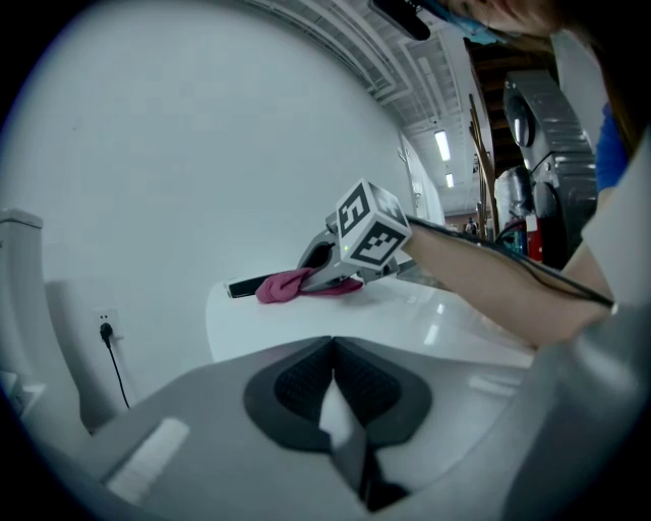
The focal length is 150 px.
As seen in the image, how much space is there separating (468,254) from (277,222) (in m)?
0.582

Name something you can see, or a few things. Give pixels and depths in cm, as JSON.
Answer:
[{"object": "cloth", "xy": [280, 287], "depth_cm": 22.8}]

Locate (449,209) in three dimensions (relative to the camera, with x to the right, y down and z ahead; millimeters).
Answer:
(4050, -1687, 4218)

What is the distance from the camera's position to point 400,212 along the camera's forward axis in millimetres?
173

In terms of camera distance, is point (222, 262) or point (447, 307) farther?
point (222, 262)

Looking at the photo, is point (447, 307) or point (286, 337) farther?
point (447, 307)

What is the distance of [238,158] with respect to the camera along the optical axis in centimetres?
46.3

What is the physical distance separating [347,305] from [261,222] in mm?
461

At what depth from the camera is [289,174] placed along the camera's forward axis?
0.615 metres

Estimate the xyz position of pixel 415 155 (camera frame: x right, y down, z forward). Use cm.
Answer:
(178.6, -213.1, 252.5)

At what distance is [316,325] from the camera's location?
0.550 feet

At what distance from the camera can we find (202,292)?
1.269ft

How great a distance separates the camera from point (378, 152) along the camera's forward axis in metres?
1.295

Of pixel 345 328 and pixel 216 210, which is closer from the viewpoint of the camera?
pixel 345 328

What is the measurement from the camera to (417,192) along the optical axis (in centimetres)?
216.4

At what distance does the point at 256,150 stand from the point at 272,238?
373 millimetres

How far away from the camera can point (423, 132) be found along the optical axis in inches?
86.41

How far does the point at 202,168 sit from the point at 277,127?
404 millimetres
